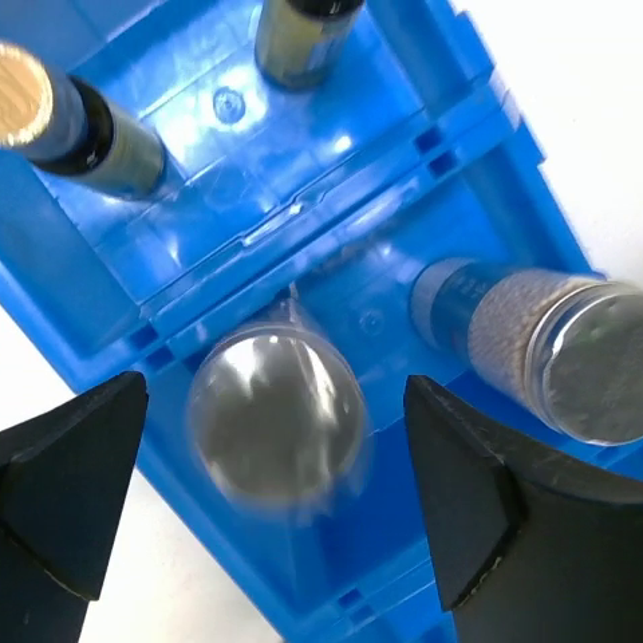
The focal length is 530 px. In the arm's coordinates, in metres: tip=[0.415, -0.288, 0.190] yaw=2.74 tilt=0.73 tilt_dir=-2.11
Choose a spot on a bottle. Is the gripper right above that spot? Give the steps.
Bottle: at (20, 106)
Going straight down, the gripper lands at: (270, 377)
Gap right in the picture ≈ -0.069 m
Gap up in the picture ≈ 0.078 m
Picture right, in the arm's axes = (cos(yaw), sin(yaw)) = (cos(2.74), sin(2.74)) = (-0.920, 0.391)
Picture up, in the arm's axes = (-sin(yaw), cos(yaw)) = (-0.391, -0.920)
Move = gap right * picture right + gap up * picture up = -0.069 * (-0.920, 0.391) + 0.078 * (-0.391, -0.920) = (0.033, -0.099) m
Target = tip + move = (0.415, -0.288) + (0.033, -0.099) = (0.448, -0.387) m
Length of the move = sqrt(0.033^2 + (-0.099)^2) = 0.104 m
Lined up (within 0.02 m)? 0.104 >= 0.02, so no
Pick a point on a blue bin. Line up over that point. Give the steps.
Blue bin: at (330, 190)
Going straight down, the gripper lands at: (270, 377)
Gap right in the picture ≈ 0.027 m
Gap up in the picture ≈ 0.059 m
Picture right, in the arm's axes = (cos(yaw), sin(yaw)) = (cos(2.74), sin(2.74)) = (-0.920, 0.391)
Picture up, in the arm's axes = (-sin(yaw), cos(yaw)) = (-0.391, -0.920)
Move = gap right * picture right + gap up * picture up = 0.027 * (-0.920, 0.391) + 0.059 * (-0.391, -0.920) = (-0.048, -0.044) m
Target = tip + move = (0.415, -0.288) + (-0.048, -0.044) = (0.367, -0.332) m
Length of the move = sqrt((-0.048)^2 + (-0.044)^2) = 0.065 m
Lined up to begin with (within 0.02 m)? 0.065 >= 0.02, so no
